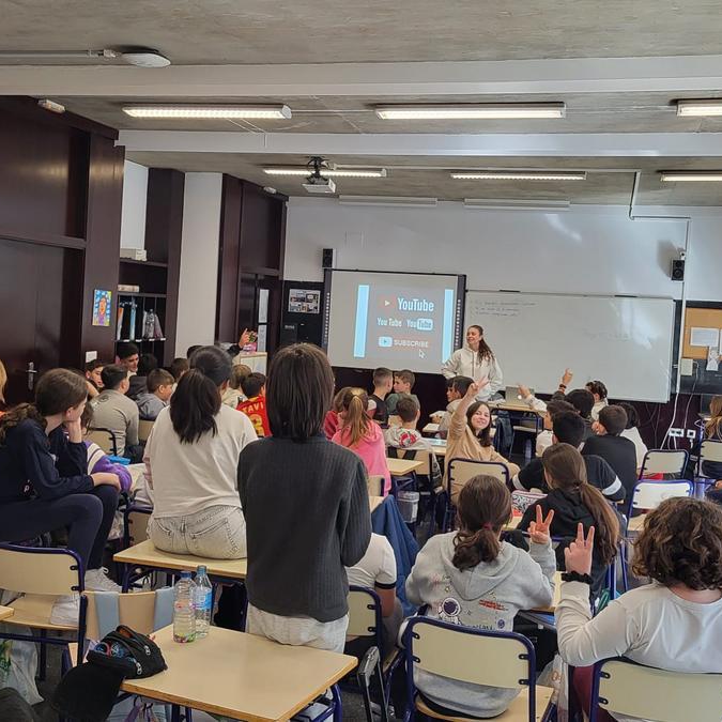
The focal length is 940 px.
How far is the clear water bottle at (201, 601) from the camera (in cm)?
301.8
